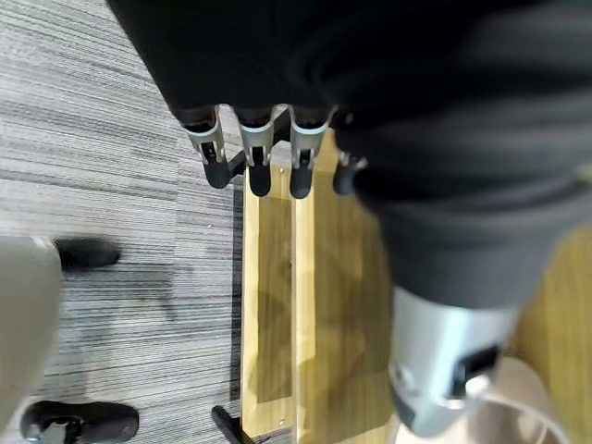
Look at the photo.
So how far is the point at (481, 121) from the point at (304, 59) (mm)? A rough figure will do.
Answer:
36 millimeters
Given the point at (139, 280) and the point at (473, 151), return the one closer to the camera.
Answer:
The point at (473, 151)
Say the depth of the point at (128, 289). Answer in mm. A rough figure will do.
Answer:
556 millimeters
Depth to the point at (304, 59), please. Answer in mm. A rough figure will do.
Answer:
58 millimeters
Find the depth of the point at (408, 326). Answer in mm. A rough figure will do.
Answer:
61 millimeters
